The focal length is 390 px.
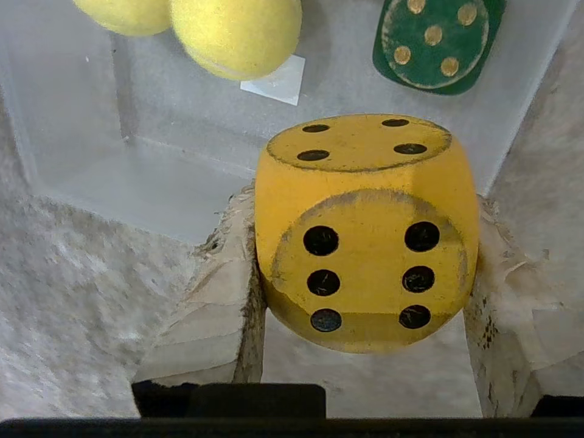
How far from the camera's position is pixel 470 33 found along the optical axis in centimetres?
16.9

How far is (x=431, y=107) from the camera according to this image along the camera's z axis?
0.775 ft

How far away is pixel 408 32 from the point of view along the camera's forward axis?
0.177 m

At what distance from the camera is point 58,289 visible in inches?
18.82

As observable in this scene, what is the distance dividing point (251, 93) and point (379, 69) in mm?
106

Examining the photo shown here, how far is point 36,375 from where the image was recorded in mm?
613

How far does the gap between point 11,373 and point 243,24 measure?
2.267 feet

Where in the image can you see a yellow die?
[367,231]

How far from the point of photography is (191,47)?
212mm

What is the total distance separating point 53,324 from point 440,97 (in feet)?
1.746

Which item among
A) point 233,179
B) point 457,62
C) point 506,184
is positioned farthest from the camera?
point 233,179

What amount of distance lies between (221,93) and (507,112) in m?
0.188

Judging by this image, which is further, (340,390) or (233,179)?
(340,390)

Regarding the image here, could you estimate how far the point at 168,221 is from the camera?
0.264 metres

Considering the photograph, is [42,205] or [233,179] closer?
[233,179]

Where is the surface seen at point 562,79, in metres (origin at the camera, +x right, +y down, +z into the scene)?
(0.151, -0.078, 0.204)

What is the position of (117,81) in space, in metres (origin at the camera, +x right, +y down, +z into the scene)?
(-0.132, -0.104, 0.308)

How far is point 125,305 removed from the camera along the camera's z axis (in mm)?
448
